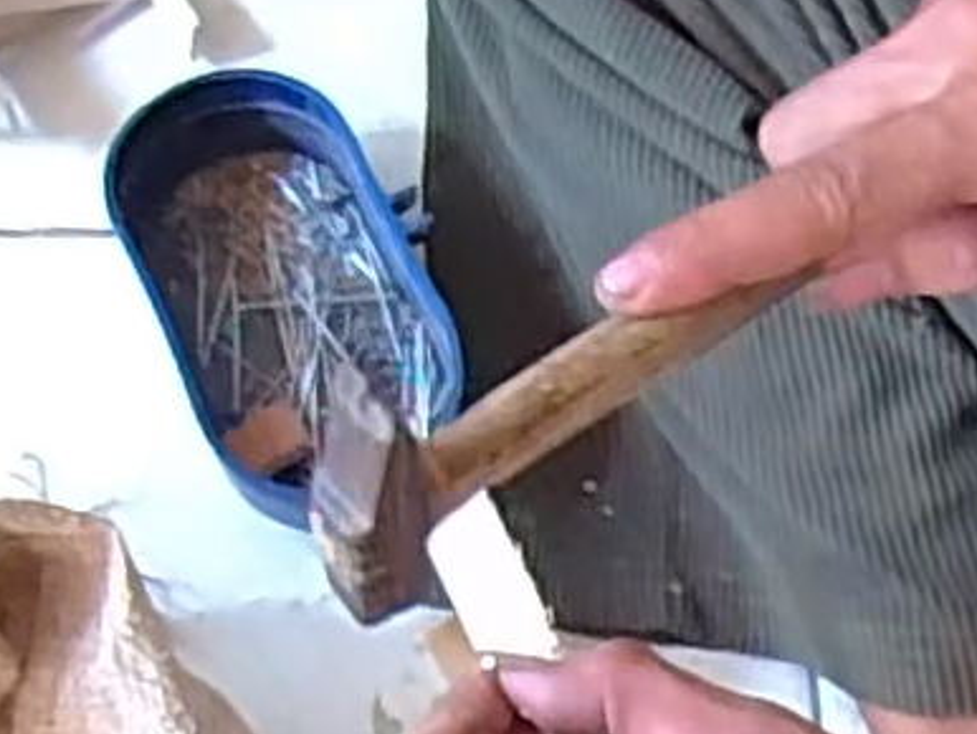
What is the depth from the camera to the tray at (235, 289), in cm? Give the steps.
Opposite edges: (112, 139), (306, 527)
Actual size across the line of sight ≈ 14.2 cm
Size in pixels = √((306 − 112)² + (527 − 139)²) = 434 px
Focal length ≈ 1660 px
Distance = focal length × actual size ÷ size in pixels = 1660 × 14.2 ÷ 434 = 54.3 cm
